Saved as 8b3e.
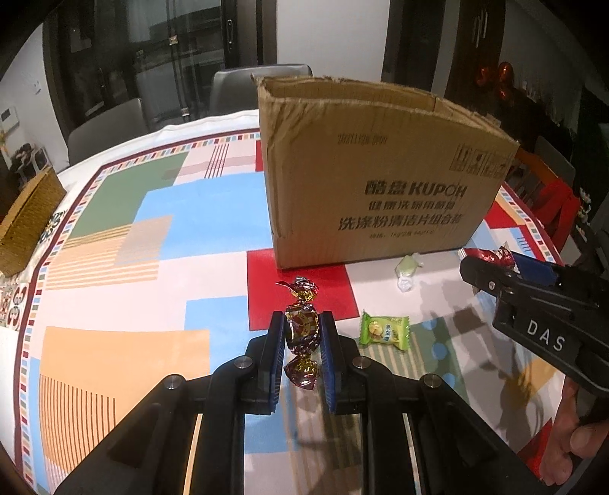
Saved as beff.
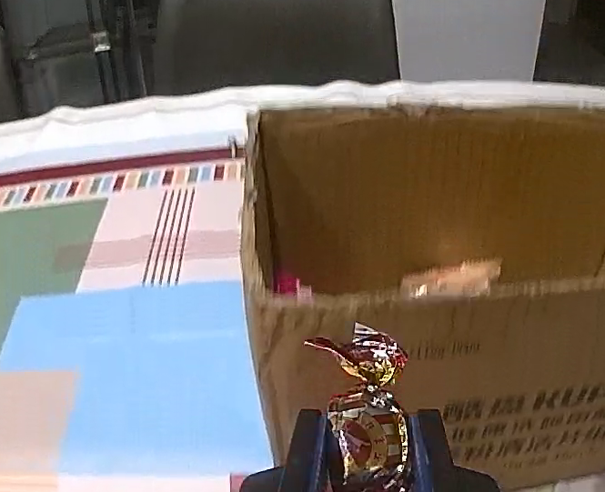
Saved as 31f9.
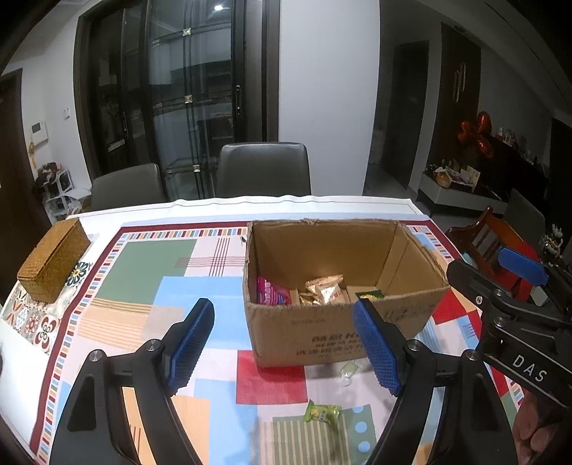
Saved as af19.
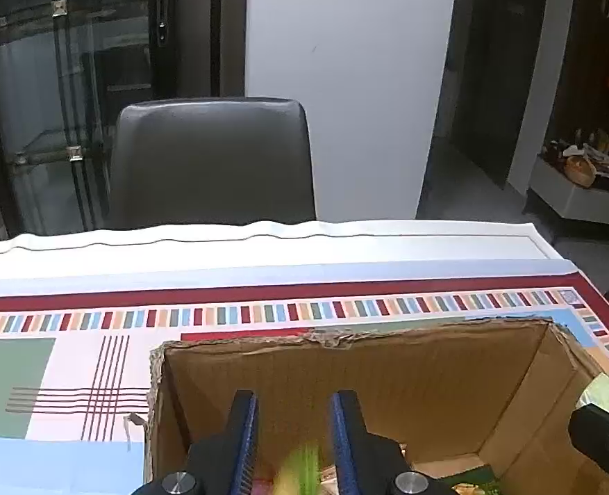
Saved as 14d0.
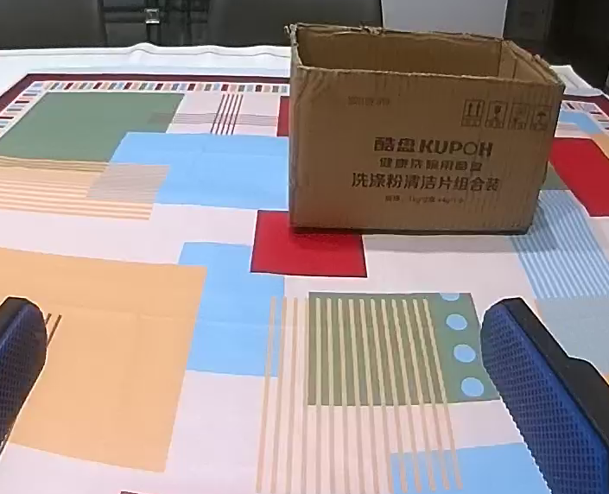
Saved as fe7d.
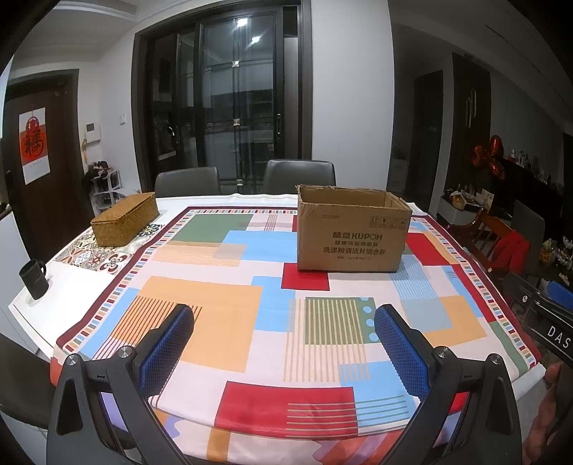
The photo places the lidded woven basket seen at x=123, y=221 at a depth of 55.2 cm.
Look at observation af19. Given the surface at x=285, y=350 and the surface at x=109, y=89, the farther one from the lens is the surface at x=109, y=89.
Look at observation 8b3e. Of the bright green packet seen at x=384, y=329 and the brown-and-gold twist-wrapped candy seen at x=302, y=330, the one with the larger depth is the bright green packet.
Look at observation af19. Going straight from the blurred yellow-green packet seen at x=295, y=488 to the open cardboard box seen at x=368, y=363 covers 10.2 cm.
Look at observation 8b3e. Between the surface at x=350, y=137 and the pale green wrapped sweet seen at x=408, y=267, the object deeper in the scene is the pale green wrapped sweet seen at x=408, y=267.
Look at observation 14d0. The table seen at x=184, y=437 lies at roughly 31.5 cm from the camera.
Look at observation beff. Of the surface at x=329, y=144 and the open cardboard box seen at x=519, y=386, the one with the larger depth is the surface at x=329, y=144.
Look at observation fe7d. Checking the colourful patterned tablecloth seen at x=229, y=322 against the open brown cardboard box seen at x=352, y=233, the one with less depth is the colourful patterned tablecloth.
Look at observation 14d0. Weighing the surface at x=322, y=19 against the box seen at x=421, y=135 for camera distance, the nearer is the box seen at x=421, y=135.
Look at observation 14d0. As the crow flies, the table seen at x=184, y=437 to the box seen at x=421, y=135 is 28.9 cm.
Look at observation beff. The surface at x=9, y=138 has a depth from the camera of 61.8 cm.
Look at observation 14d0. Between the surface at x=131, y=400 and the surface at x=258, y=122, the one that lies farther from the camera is the surface at x=258, y=122.
